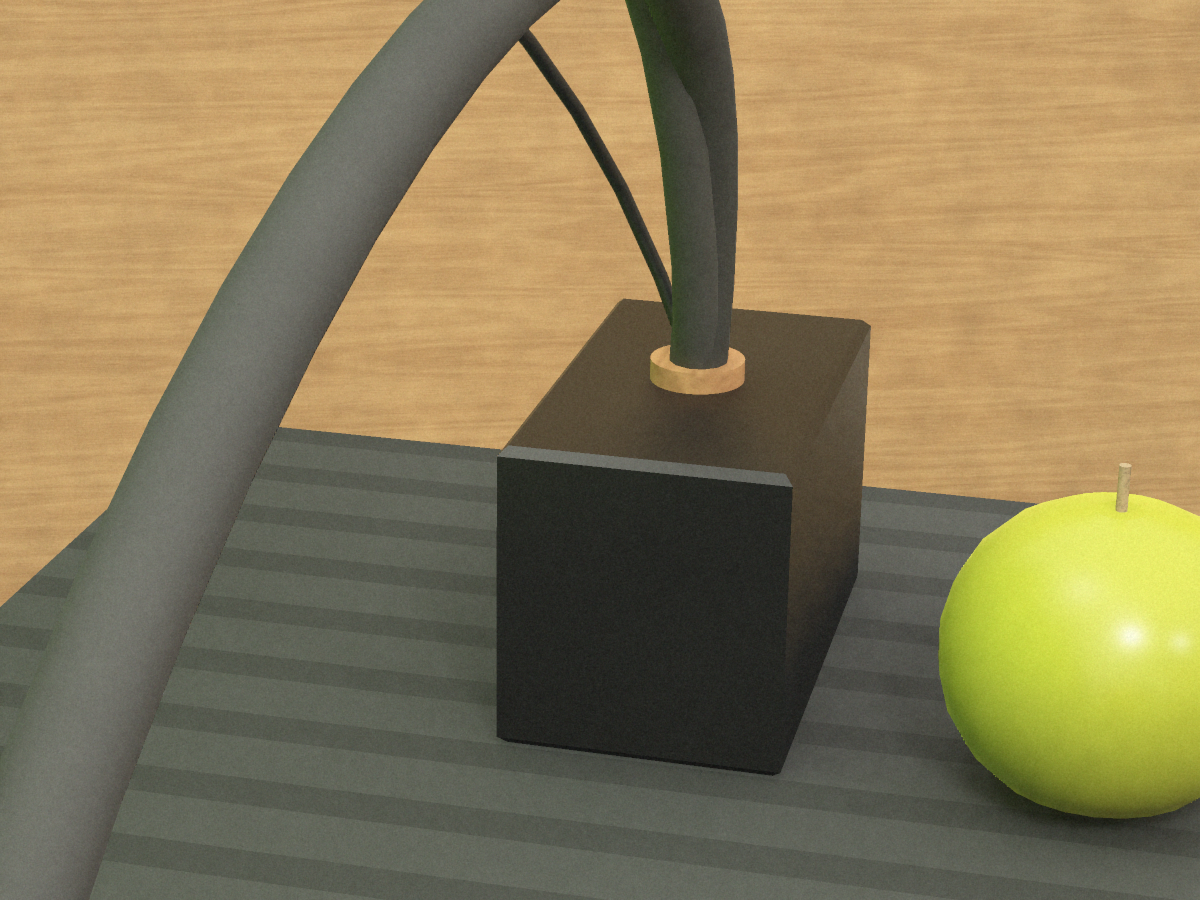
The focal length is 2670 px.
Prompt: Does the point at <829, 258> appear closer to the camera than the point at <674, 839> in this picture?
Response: no

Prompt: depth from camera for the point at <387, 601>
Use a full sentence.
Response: The point at <387, 601> is at a depth of 0.67 m.

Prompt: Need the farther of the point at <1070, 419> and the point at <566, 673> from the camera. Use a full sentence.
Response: As for the point at <1070, 419> and the point at <566, 673>, the farther away is the point at <1070, 419>.

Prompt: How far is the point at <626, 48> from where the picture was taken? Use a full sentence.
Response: The point at <626, 48> has a depth from the camera of 2.54 m.

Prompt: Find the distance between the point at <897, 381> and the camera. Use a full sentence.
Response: The point at <897, 381> is at a depth of 2.70 m.

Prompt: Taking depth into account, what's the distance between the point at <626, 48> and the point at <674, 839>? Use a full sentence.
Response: The point at <674, 839> lies at a distance from the point at <626, 48> of about 2.03 m.

